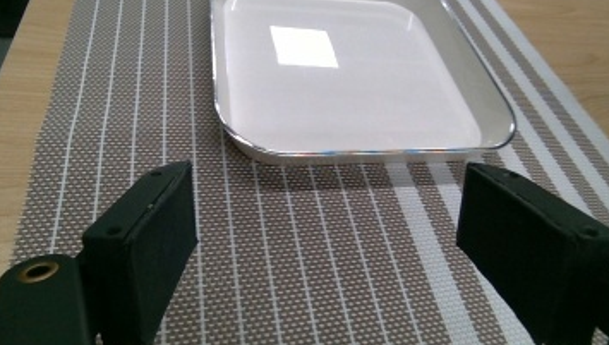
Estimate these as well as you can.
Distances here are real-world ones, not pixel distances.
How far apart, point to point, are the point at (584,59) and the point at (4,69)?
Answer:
approx. 36.3 cm
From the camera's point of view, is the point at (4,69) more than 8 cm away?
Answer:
yes
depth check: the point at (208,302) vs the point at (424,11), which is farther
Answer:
the point at (424,11)
